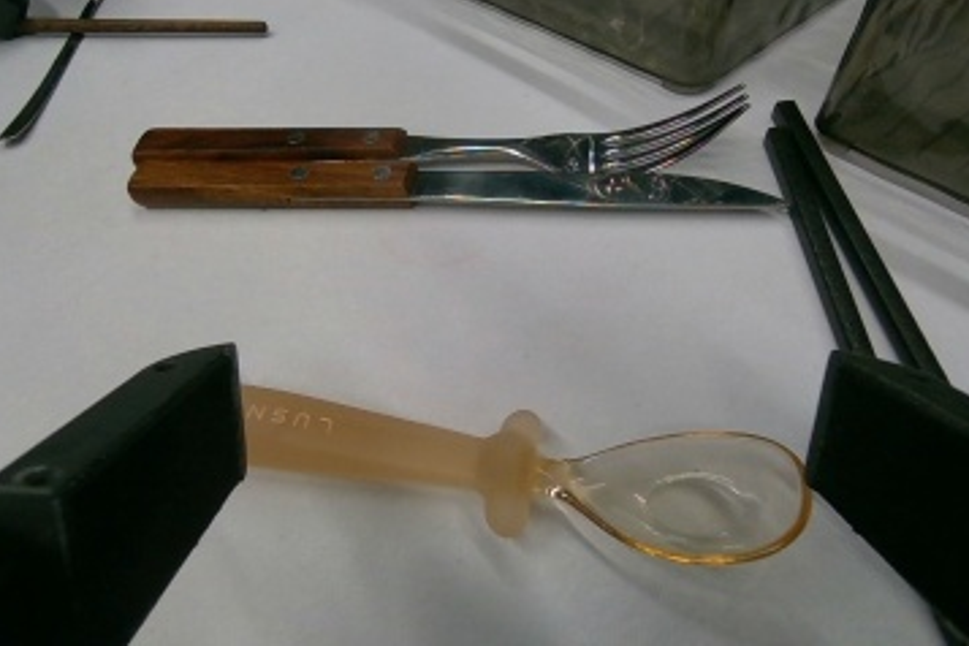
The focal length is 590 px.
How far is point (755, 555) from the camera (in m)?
0.10
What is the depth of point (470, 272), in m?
0.17
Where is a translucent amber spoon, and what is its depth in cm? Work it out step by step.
Position in the image: (698, 495)
Opposite edges: (519, 532), (531, 413)
Size in the image = sqrt((531 - 519)^2 + (532 - 413)^2) = 120 px
Actual size ≈ 2.7 cm
Distance from the camera = focal length * actual size / size in the image = 590 * 2.7 / 120 = 13.3 cm
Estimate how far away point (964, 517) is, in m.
0.07
